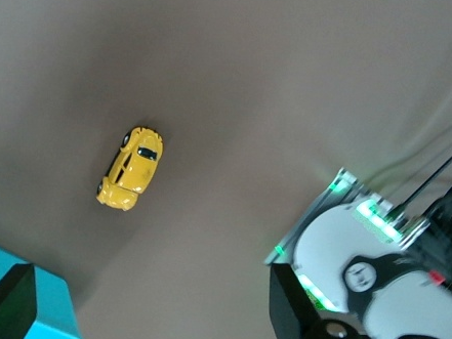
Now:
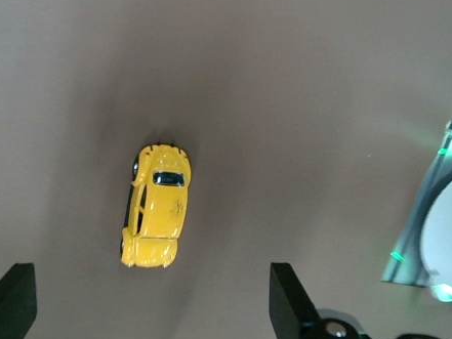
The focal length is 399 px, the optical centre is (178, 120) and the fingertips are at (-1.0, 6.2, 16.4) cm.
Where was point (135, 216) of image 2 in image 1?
[117, 171]
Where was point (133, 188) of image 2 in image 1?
[120, 152]
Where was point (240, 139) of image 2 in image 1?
[200, 140]
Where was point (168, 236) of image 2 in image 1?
[134, 190]
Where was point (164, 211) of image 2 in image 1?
[138, 173]
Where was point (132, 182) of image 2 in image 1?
[121, 148]
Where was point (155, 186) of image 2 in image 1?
[137, 156]
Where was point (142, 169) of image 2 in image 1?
[131, 142]
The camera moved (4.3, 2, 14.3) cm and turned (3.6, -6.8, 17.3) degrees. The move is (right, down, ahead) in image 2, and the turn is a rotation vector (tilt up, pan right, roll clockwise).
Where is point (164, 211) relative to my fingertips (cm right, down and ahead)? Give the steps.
Same point in image 1: (138, 173)
Lens distortion: small
Corrected for the turn = (138, 173) rotated by (-3.6, 6.8, -17.3) degrees = (206, 201)
Disparity in x = 206 - 164 = 42 px
Pixels from centre = 206 - 178 = 28 px
Depth = (focal length * move right - pixels from centre * move ahead) / disparity = (399 * 4.3 - 28 * 14.3) / 42 = (1715.7 - 400.4) / 42 = 1315.3 / 42 = 31.3 cm
Right of the camera = (x - centre x) * depth / focal length = (164 - 178) * 31.3 / 399 = -1.1 cm
Down from the camera = (y - centre y) * depth / focal length = (211 - 120) * 31.3 / 399 = 7.1 cm
Offset = (right, down, depth) - fingertips = (-1.1, 7.1, 31.3) - (-1.0, 6.2, 16.4) = (-0.1, 0.9, 14.9) cm
Between the fingers? no
